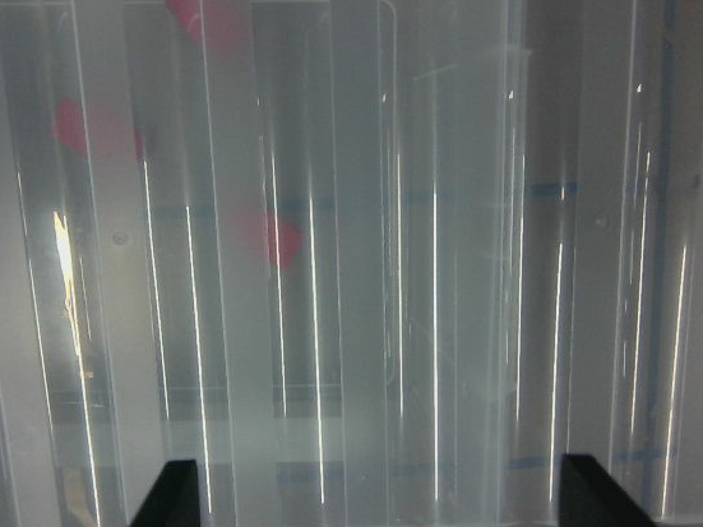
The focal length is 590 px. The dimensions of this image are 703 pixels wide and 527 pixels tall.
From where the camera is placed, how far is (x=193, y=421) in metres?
0.311

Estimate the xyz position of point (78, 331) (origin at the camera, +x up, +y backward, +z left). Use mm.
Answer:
(-34, -298, 139)

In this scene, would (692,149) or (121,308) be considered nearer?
(121,308)

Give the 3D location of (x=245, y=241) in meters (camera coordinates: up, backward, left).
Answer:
(0.011, -0.295, 0.053)

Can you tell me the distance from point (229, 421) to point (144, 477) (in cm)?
5.5

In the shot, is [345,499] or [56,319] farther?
[345,499]

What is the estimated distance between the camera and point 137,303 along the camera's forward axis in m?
0.297

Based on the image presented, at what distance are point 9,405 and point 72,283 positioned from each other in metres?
0.073

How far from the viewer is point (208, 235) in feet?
0.963

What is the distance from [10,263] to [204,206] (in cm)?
10.0

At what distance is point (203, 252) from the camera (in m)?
0.295

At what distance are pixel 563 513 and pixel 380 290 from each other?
0.171 m

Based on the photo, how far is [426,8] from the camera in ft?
0.927

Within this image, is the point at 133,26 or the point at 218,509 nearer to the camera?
the point at 133,26

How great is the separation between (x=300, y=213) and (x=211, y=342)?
3.21 inches

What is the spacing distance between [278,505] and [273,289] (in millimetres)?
121

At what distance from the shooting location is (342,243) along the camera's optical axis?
0.300 m

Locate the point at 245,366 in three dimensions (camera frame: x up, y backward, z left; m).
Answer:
(-0.054, -0.308, 0.055)

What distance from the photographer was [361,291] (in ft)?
1.002

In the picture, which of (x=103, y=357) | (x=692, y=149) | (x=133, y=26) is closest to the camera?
(x=133, y=26)

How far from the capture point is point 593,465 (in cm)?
14.0

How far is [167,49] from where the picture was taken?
27.6 cm

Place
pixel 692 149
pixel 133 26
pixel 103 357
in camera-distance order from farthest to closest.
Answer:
1. pixel 692 149
2. pixel 103 357
3. pixel 133 26
